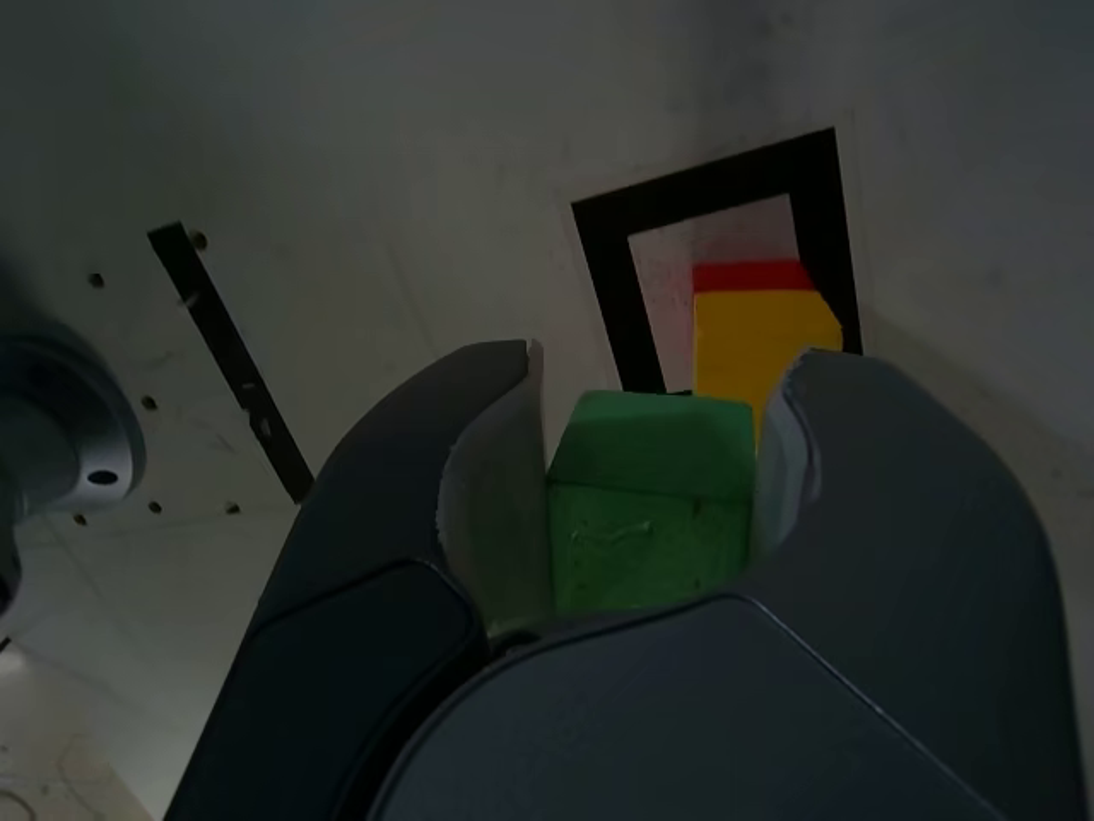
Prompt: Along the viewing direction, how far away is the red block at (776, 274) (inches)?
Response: 9.5 inches.

